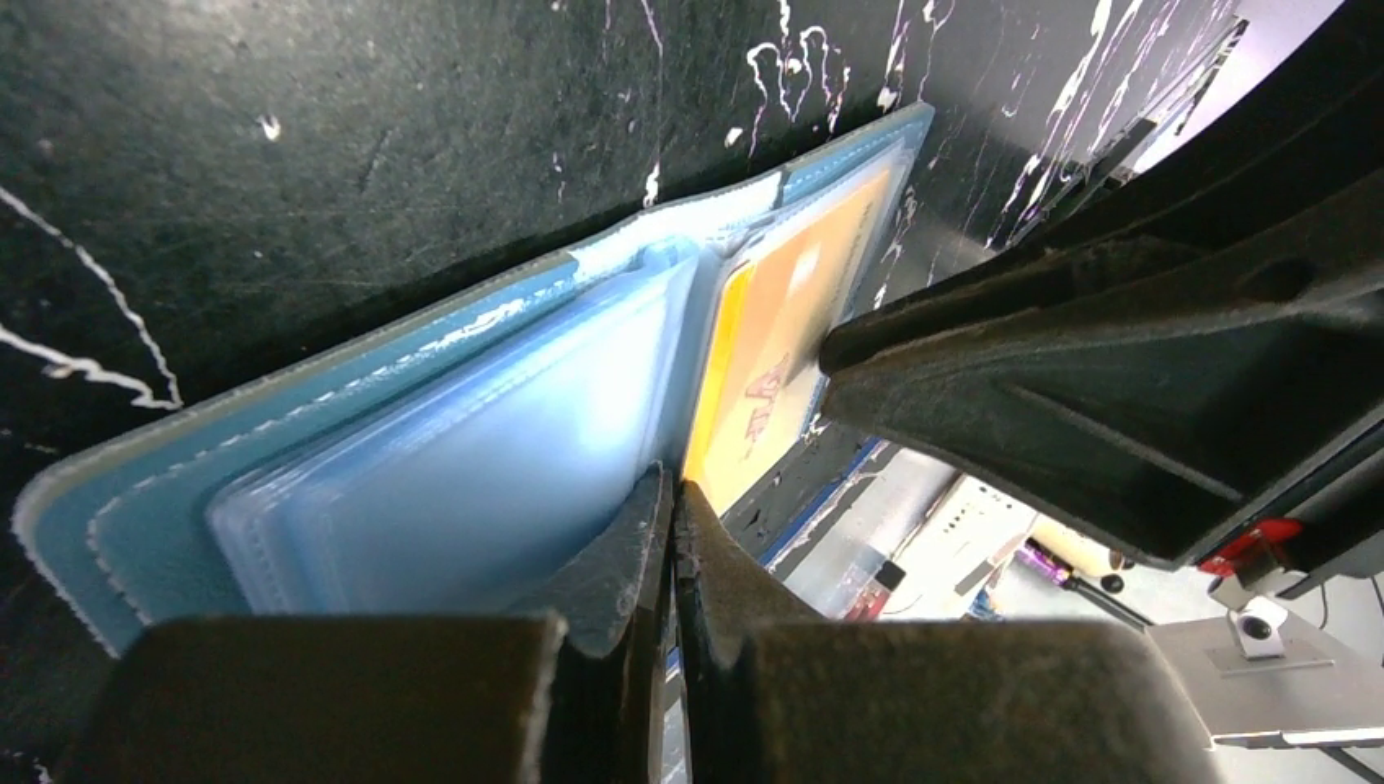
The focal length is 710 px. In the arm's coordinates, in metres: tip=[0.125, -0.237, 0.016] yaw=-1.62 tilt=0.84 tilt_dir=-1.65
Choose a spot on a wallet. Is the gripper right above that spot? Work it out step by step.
Wallet: at (395, 481)
Where the gripper would land: (651, 470)
Error right in the image: about -0.047 m
Error up in the image: about 0.062 m
Image right, in the arm's axes = (cos(yaw), sin(yaw)) = (cos(-1.62), sin(-1.62)) = (-0.049, -0.999)
Image up, in the arm's axes = (-sin(yaw), cos(yaw)) = (0.999, -0.049)
Move = error right * image right + error up * image up = -0.047 * (-0.049, -0.999) + 0.062 * (0.999, -0.049) = (0.064, 0.044) m
New position = tip + move = (0.125, -0.237) + (0.064, 0.044) = (0.189, -0.193) m
Length of the move = sqrt(0.064^2 + 0.044^2) = 0.078 m
Lined up (within 0.02 m)? 0.078 >= 0.02, so no
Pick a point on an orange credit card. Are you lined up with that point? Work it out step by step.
Orange credit card: at (785, 293)
Where the gripper would land: (651, 470)
Error right in the image: about 0.032 m
Error up in the image: about 0.033 m
Image right, in the arm's axes = (cos(yaw), sin(yaw)) = (cos(-1.62), sin(-1.62)) = (-0.049, -0.999)
Image up, in the arm's axes = (-sin(yaw), cos(yaw)) = (0.999, -0.049)
Move = error right * image right + error up * image up = 0.032 * (-0.049, -0.999) + 0.033 * (0.999, -0.049) = (0.031, -0.034) m
New position = tip + move = (0.125, -0.237) + (0.031, -0.034) = (0.156, -0.271) m
Length of the move = sqrt(0.031^2 + (-0.034)^2) = 0.046 m
Lined up (within 0.02 m)? 0.046 >= 0.02, so no
